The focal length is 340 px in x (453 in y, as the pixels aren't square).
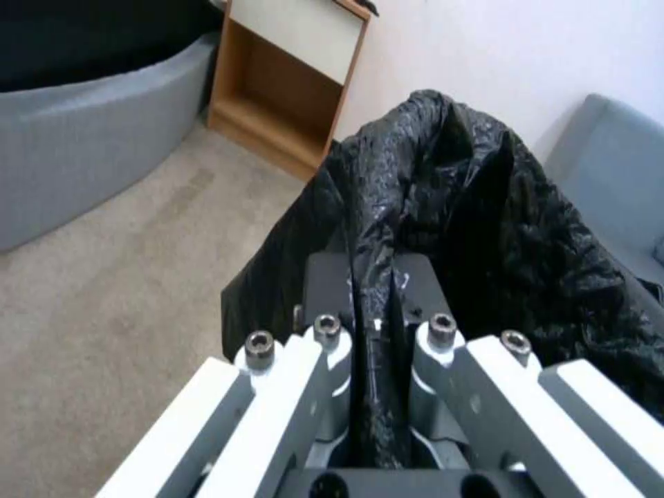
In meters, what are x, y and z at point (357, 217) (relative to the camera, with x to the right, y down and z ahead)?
(0.009, -0.008, 0.119)

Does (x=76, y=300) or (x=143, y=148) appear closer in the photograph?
(x=76, y=300)

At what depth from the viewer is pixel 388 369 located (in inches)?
3.81

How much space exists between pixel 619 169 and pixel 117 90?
5.037 feet

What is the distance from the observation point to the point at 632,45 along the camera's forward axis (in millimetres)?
1189

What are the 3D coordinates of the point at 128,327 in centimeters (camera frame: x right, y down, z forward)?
(-33.4, 9.7, 55.1)

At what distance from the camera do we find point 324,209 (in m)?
0.14

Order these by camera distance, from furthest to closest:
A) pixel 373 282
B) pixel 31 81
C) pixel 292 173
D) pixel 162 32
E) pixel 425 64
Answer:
pixel 425 64 → pixel 292 173 → pixel 162 32 → pixel 31 81 → pixel 373 282

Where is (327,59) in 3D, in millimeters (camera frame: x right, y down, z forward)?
(-14, -422, 1004)

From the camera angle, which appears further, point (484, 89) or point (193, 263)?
point (484, 89)

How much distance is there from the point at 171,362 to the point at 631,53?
161.9cm

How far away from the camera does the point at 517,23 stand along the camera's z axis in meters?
1.21

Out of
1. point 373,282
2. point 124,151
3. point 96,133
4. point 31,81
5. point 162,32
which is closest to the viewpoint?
point 373,282

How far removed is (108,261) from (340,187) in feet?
2.08

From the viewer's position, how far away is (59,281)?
1.805ft

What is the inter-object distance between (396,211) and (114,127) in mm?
717

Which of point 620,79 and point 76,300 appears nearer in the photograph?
point 76,300

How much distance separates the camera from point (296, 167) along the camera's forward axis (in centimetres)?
114.6

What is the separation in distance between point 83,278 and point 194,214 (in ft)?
0.90

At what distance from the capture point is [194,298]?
64.7 cm

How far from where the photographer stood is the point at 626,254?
1.02 meters

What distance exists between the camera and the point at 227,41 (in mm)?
1032

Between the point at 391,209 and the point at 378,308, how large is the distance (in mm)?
30
